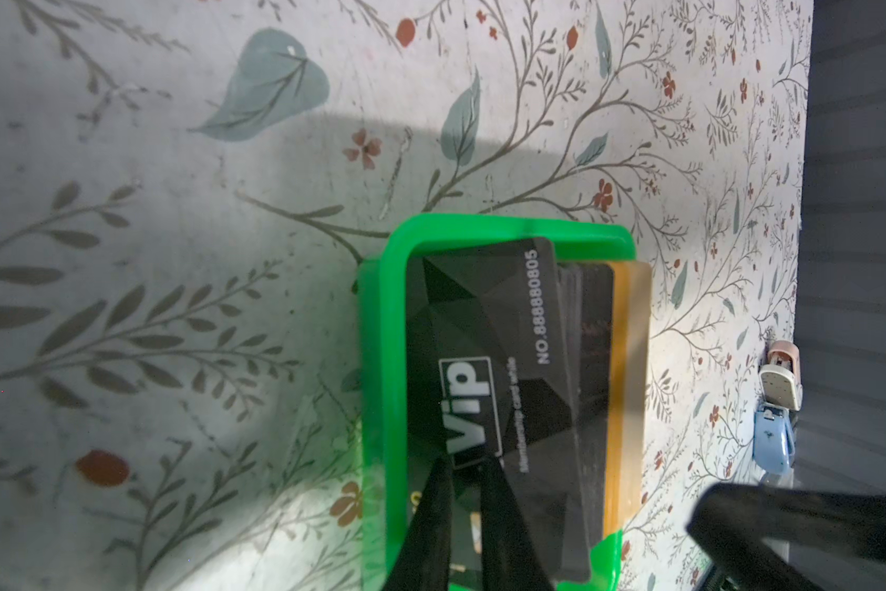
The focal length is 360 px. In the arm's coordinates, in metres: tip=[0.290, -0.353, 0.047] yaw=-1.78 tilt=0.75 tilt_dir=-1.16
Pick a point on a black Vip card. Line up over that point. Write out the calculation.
Black Vip card: pixel (482, 343)
Going straight down, the gripper lands at: (402, 432)
Gap right in the picture: about 0.003 m
Gap up in the picture: about 0.035 m
Picture right, in the arm's axes = (cos(yaw), sin(yaw)) = (cos(-1.78), sin(-1.78)) = (-0.208, -0.978)
Picture up, in the arm's axes = (-sin(yaw), cos(yaw)) = (0.978, -0.208)
Move = gap right * picture right + gap up * picture up = 0.003 * (-0.208, -0.978) + 0.035 * (0.978, -0.208) = (0.034, -0.010) m
Target = tip + move = (0.290, -0.353) + (0.034, -0.010) = (0.324, -0.363) m
Length of the move = sqrt(0.034^2 + (-0.010)^2) = 0.035 m
Lined up before moving (within 0.02 m)? 0.035 >= 0.02, so no
